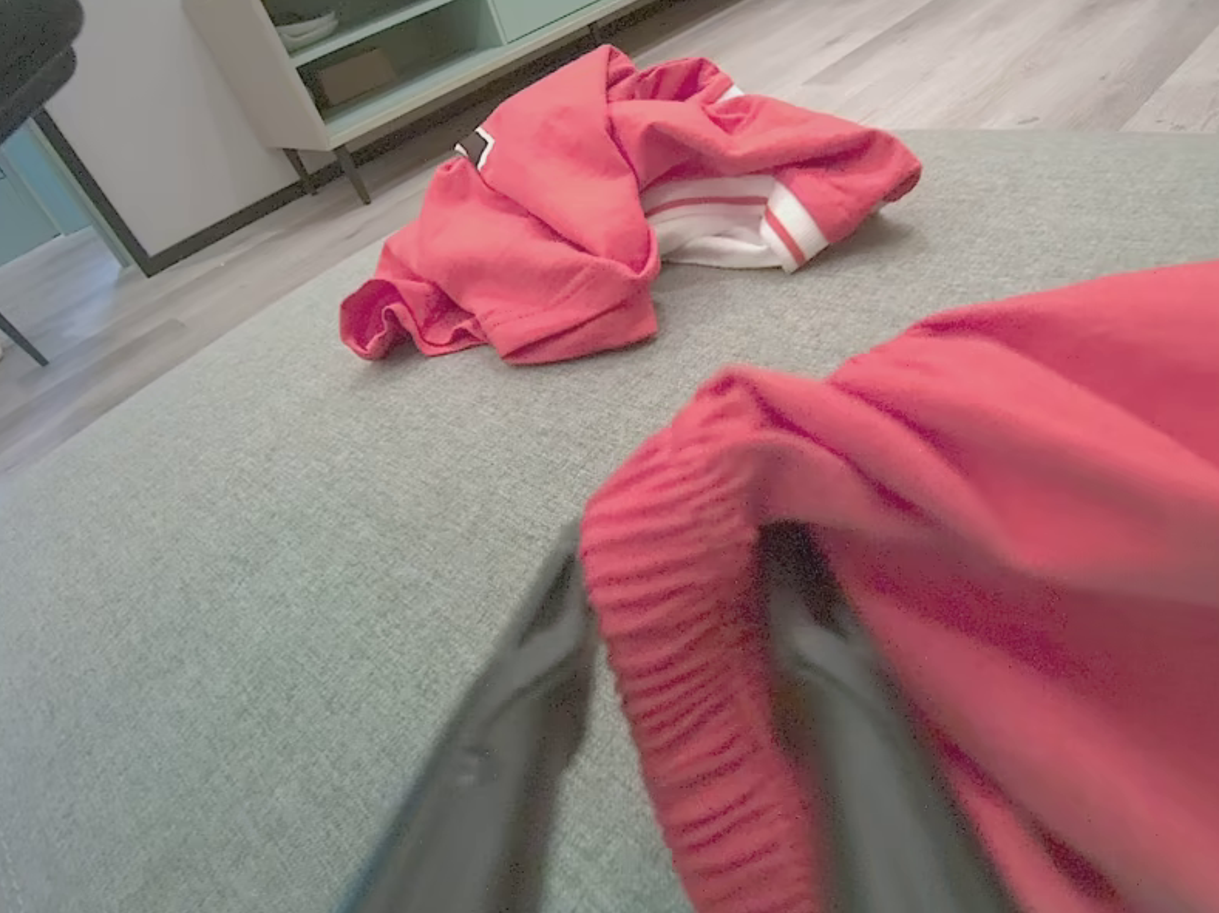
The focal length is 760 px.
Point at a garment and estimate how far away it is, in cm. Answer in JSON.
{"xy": [628, 166], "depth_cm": 28.2}
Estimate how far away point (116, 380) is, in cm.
143.9
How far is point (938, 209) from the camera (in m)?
0.284
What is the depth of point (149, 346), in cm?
152.7
